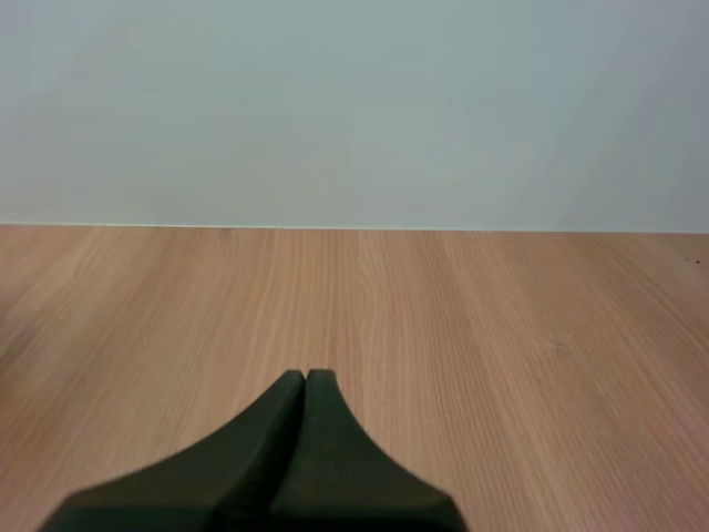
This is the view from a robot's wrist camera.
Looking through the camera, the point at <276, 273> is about 37.3 centimeters away.
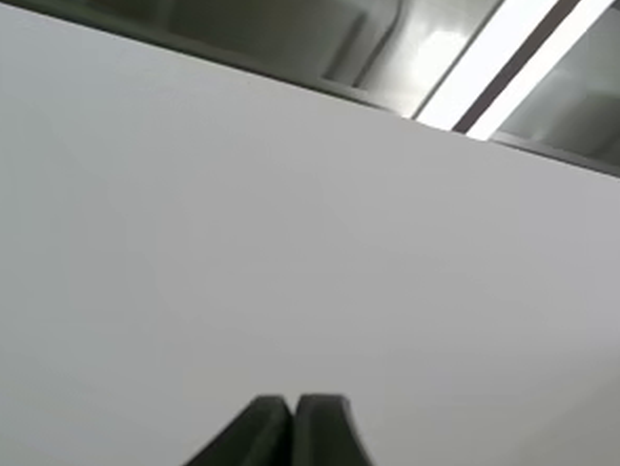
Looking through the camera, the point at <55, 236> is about 50.3 centimeters away.
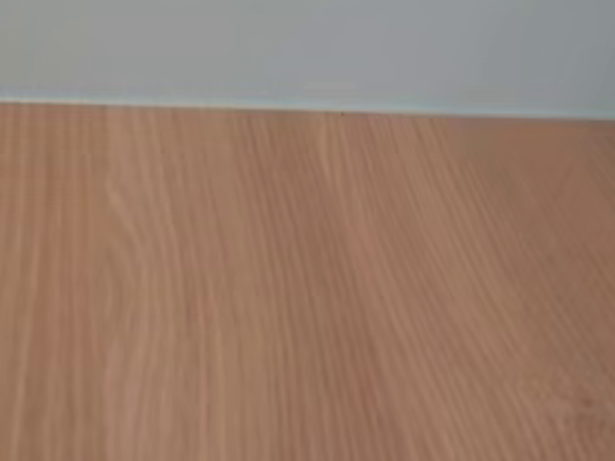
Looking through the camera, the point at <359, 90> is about 37.5 centimeters away.
